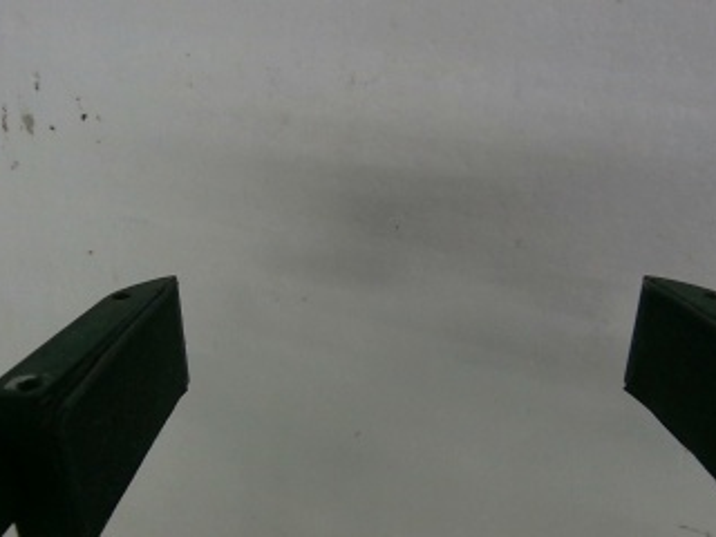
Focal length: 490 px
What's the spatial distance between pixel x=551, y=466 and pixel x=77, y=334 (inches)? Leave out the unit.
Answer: 4.4
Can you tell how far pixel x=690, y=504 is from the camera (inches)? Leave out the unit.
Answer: 4.5
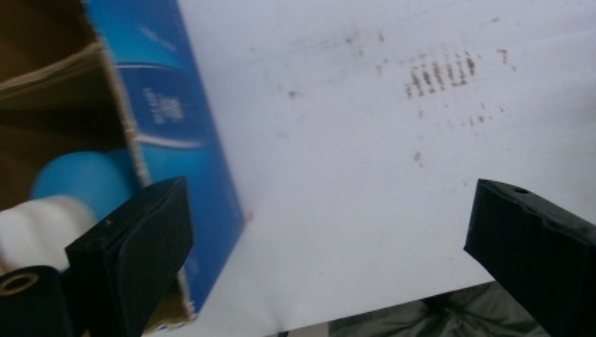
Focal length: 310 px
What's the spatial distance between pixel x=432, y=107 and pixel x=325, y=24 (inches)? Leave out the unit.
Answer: 5.3
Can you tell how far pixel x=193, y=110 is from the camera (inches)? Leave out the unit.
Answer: 9.9
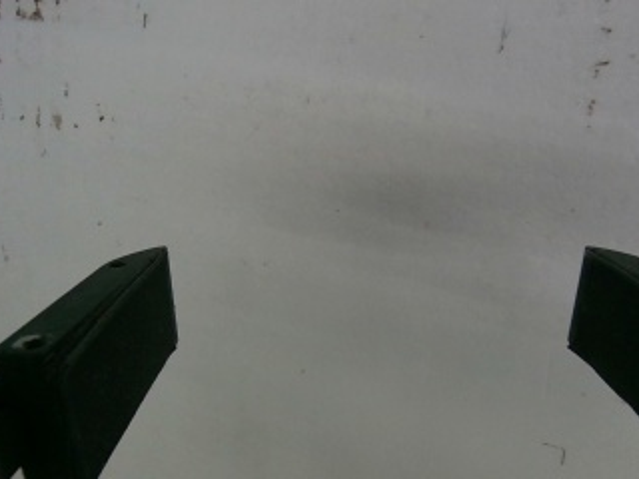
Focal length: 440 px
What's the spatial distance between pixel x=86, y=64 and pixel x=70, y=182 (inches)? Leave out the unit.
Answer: 1.9
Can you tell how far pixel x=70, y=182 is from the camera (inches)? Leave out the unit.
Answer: 7.2
